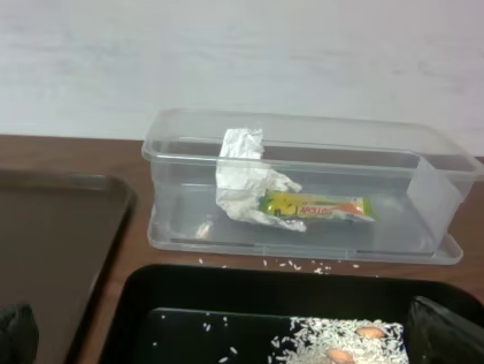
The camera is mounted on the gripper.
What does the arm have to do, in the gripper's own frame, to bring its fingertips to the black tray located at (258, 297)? 3.6 centimeters right, 13.2 centimeters down, 17.3 centimeters forward
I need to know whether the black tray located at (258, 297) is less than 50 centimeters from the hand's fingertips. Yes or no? yes
